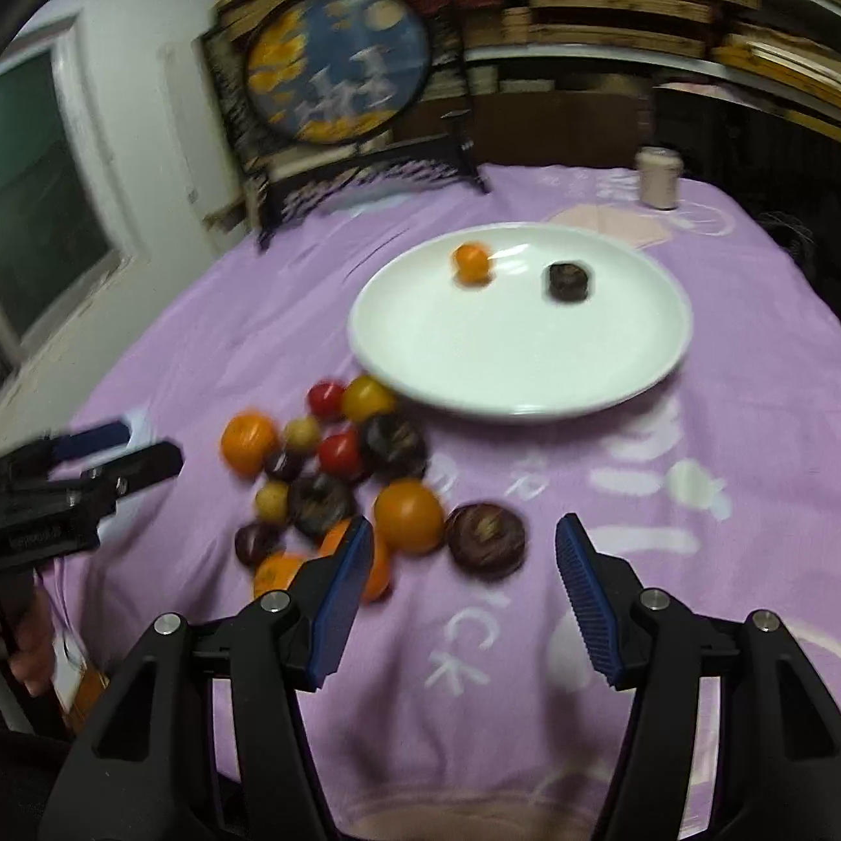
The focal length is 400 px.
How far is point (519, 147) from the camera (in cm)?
103.5
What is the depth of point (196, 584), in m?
0.183
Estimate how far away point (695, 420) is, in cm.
22.2
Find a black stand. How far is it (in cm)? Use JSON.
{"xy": [343, 98], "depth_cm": 44.2}
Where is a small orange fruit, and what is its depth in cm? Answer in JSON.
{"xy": [471, 262], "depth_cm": 32.2}
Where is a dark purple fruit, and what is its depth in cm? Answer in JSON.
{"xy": [567, 282], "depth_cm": 30.0}
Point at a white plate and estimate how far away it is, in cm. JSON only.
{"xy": [634, 363], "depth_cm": 25.1}
